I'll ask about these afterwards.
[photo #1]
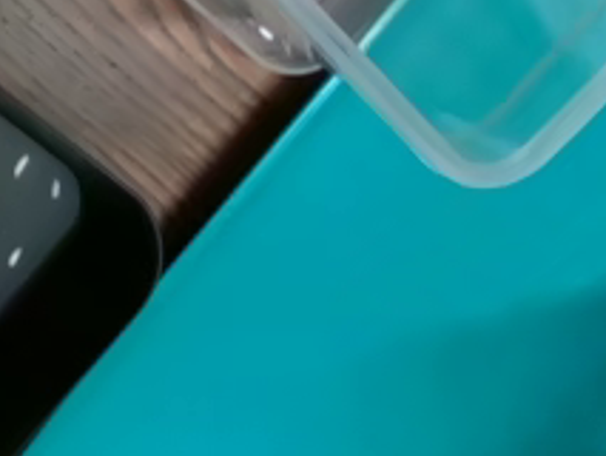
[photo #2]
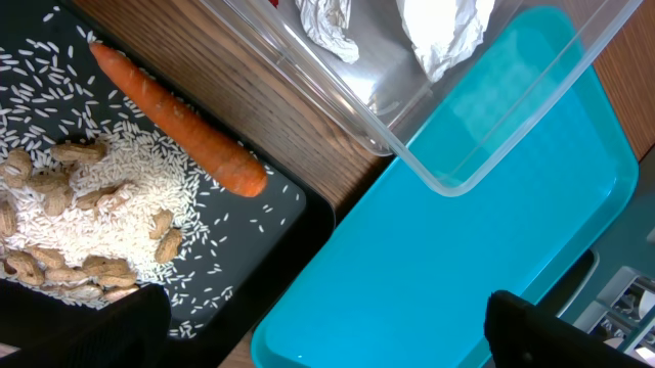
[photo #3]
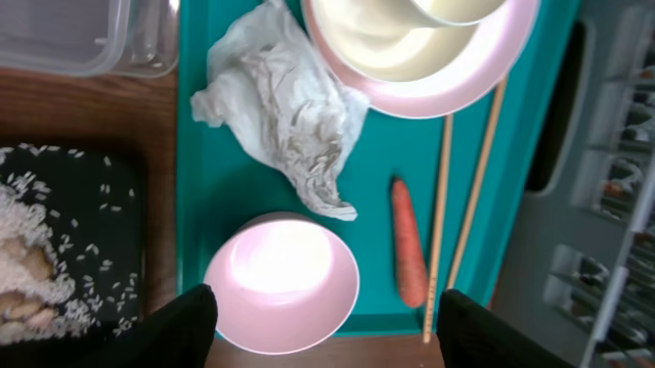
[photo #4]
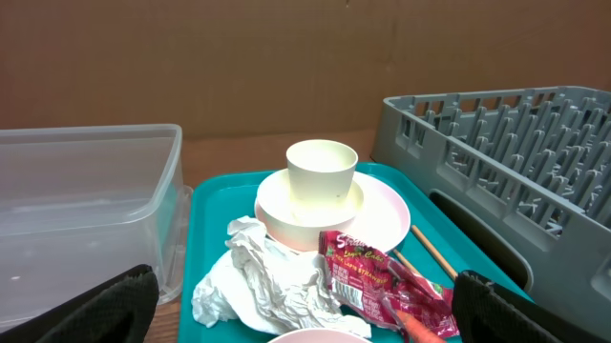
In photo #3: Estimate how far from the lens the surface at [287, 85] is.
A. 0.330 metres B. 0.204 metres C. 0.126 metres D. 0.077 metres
B. 0.204 metres
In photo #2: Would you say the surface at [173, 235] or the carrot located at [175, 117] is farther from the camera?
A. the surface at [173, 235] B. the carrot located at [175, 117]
A. the surface at [173, 235]
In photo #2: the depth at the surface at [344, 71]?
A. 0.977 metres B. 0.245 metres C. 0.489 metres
B. 0.245 metres
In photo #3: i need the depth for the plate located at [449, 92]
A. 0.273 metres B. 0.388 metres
A. 0.273 metres
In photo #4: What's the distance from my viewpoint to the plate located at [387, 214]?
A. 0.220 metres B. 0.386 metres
B. 0.386 metres
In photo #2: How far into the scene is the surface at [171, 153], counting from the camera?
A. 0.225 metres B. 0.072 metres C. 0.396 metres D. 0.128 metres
A. 0.225 metres
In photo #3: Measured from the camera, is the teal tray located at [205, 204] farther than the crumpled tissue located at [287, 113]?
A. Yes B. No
A. Yes
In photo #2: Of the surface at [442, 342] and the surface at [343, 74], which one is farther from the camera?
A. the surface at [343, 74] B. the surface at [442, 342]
B. the surface at [442, 342]
